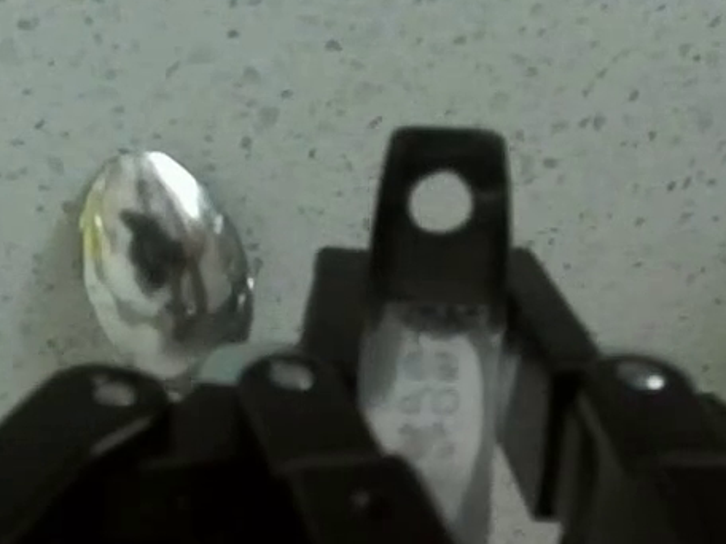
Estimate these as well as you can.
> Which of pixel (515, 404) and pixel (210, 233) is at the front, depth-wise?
pixel (515, 404)
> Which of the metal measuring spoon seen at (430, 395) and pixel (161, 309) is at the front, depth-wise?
the metal measuring spoon seen at (430, 395)
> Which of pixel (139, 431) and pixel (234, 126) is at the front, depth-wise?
pixel (139, 431)
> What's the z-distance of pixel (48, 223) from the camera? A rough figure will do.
224 mm
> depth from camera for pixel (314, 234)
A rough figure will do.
253 mm
